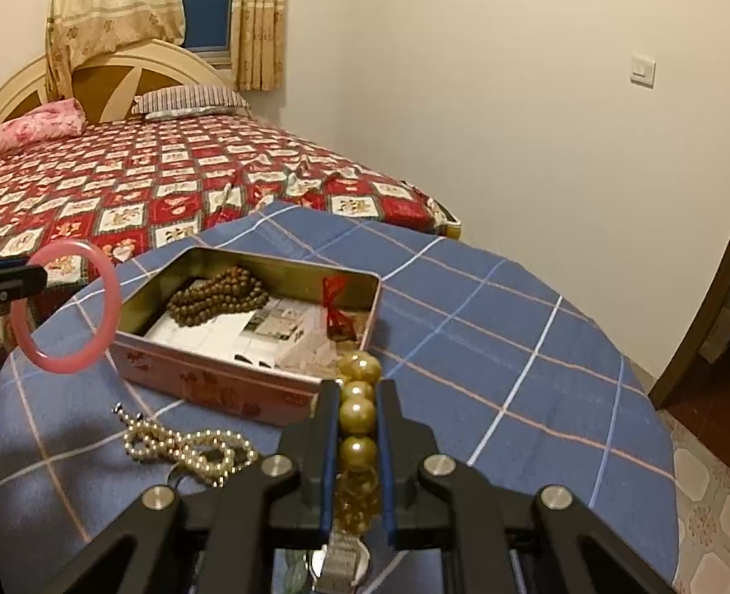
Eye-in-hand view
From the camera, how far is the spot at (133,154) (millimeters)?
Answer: about 964 millimeters
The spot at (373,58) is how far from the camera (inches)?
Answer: about 78.8 inches
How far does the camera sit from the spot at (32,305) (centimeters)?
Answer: about 38.2 centimeters
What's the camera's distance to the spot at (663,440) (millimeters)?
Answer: about 232 millimeters
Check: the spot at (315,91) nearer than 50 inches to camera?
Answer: no
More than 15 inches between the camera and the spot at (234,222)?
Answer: yes
